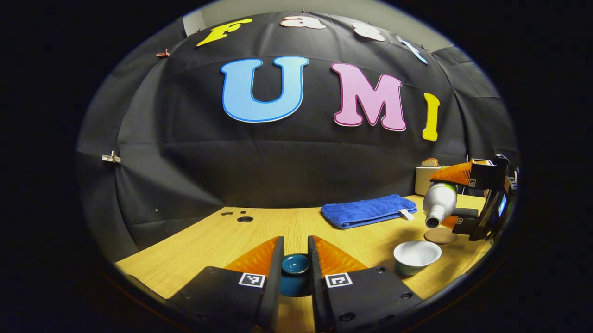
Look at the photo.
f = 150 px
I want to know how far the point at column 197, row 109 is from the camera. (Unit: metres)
0.418 meters.
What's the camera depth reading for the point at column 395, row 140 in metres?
0.521 meters.
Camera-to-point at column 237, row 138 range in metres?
0.471 meters.
